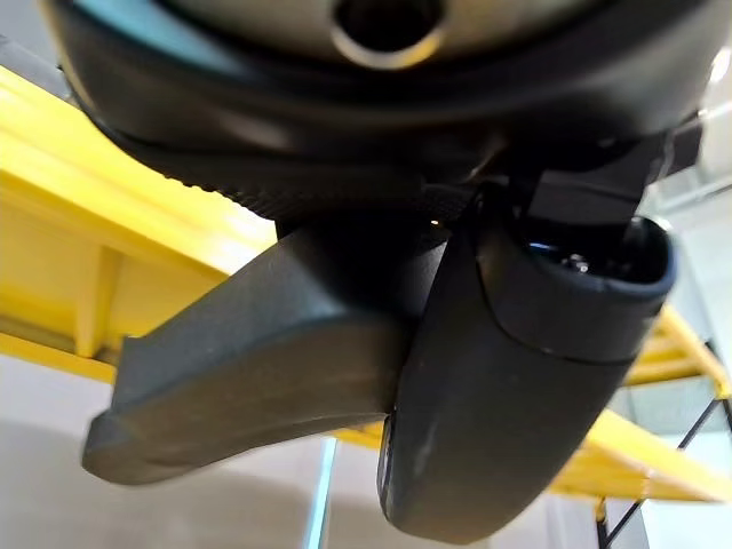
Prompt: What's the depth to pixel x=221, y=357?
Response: The depth is 9.4 centimetres.

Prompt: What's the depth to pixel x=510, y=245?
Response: The depth is 5.6 centimetres.

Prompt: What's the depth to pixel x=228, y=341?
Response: The depth is 9.4 centimetres.

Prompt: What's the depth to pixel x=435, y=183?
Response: The depth is 6.1 centimetres.

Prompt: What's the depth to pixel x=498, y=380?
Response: The depth is 6.3 centimetres.

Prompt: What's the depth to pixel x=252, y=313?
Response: The depth is 9.1 centimetres.

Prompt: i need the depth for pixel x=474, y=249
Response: Depth: 6.2 centimetres.

